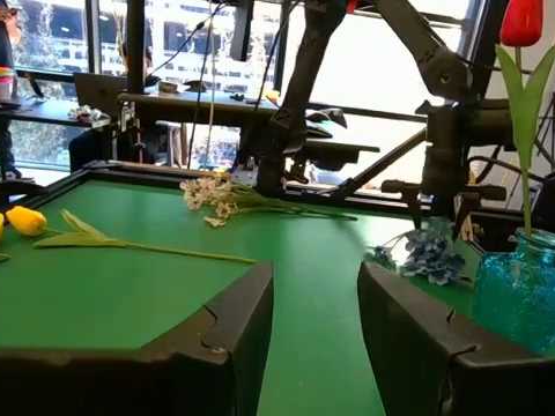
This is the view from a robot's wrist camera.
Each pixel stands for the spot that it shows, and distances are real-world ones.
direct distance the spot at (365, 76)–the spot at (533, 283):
3376 millimetres
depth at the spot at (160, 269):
470 millimetres
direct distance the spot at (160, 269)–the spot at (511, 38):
445 millimetres
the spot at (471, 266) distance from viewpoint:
592 millimetres
